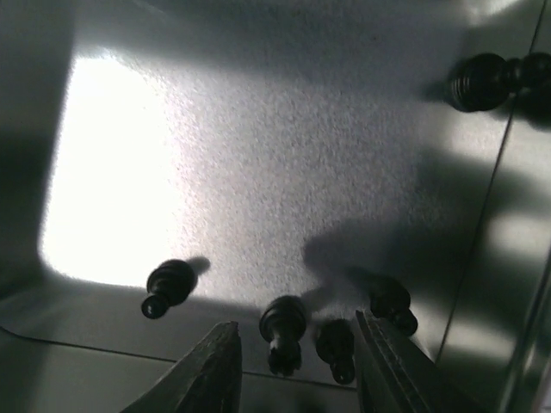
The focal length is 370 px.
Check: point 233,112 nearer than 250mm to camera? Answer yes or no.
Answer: yes
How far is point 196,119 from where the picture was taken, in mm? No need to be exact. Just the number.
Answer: 133
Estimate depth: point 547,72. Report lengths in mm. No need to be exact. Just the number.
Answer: 102
